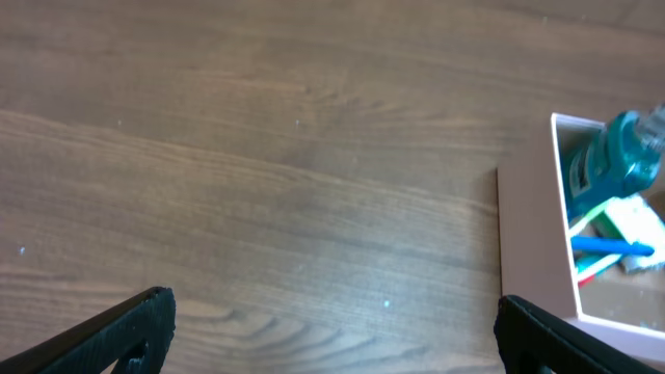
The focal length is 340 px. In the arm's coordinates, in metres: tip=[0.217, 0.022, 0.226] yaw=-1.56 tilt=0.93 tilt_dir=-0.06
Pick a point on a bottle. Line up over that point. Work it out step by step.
Bottle: pixel (610, 166)
Spot straight below the gripper: (307, 343)
Error right in the picture ≈ 0.236 m
Error up in the picture ≈ 0.126 m
Picture right, in the arm's axes = (cos(yaw), sin(yaw)) = (cos(-1.56), sin(-1.56)) = (0.011, -1.000)
Picture up, in the arm's axes = (-sin(yaw), cos(yaw)) = (1.000, 0.011)
Move = error right * picture right + error up * picture up = 0.236 * (0.011, -1.000) + 0.126 * (1.000, 0.011) = (0.129, -0.235) m
Goal = tip + move = (0.217, 0.022) + (0.129, -0.235) = (0.346, -0.213) m
Distance to move = sqrt(0.129^2 + (-0.235)^2) = 0.268 m
Lined up before the move (within 0.02 m)? 0.268 >= 0.02, so no
